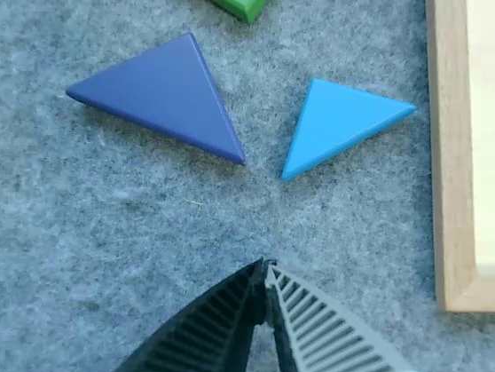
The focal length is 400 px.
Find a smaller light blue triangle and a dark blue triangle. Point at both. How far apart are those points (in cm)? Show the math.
Smaller light blue triangle: at (340, 115), depth ≈ 12.6 cm
Dark blue triangle: at (162, 89), depth ≈ 13.0 cm
Offset in the image plane ≈ 5.8 cm
Depth offset = 13.0 - 12.6 = 0.4 cm
Distance = sqrt(offset in the image plane^2 + depth offset^2) = sqrt(5.8^2 + 0.4^2) = 5.8 cm
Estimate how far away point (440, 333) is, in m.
0.128
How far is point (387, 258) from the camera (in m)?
0.130
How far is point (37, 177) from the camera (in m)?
0.141
